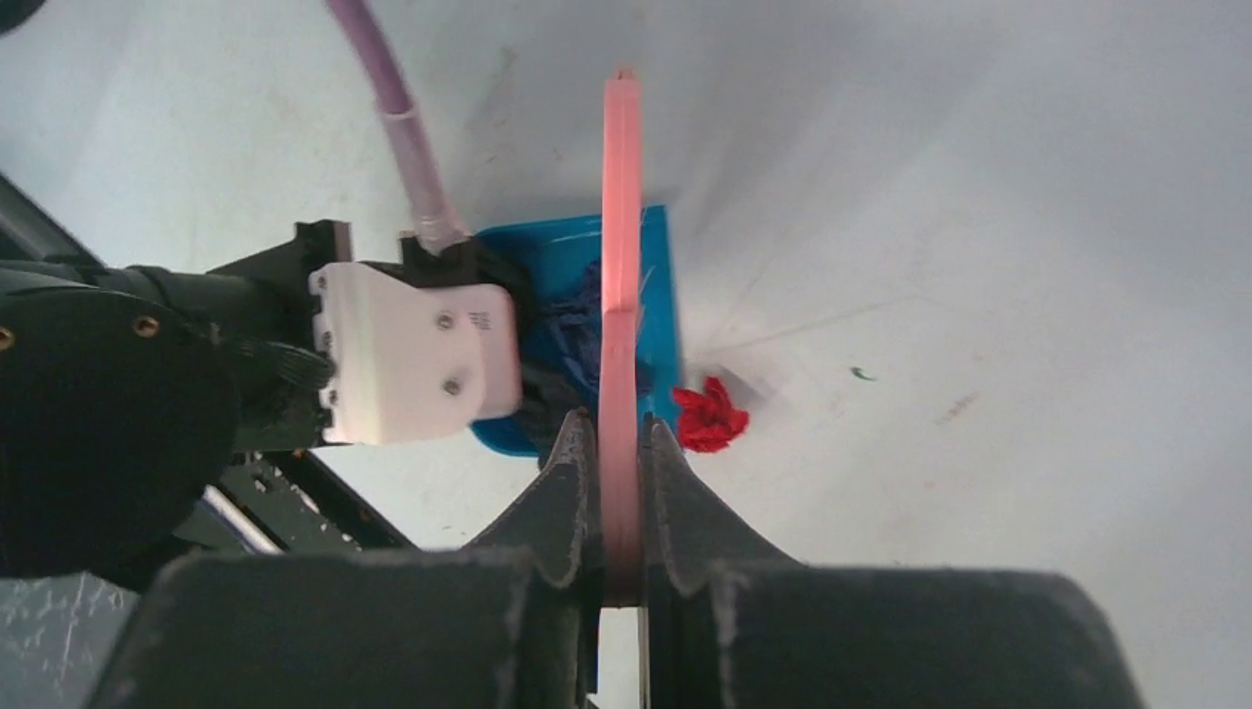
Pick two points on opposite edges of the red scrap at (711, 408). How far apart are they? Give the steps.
Physical size ≈ 3.8 cm
Opposite edges: (708, 377), (716, 450)
Size in pixels = √((716 - 708)² + (450 - 377)²) = 73 px
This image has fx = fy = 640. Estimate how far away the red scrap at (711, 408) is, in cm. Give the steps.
Distance = focal length × physical size / size in pixels = 640 × 3.8 / 73 = 33.3 cm
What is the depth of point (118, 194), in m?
0.407
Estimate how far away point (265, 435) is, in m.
0.231
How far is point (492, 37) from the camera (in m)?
0.324
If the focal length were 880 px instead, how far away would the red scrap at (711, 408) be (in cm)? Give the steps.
Distance = focal length × physical size / size in pixels = 880 × 3.8 / 73 = 45.8 cm
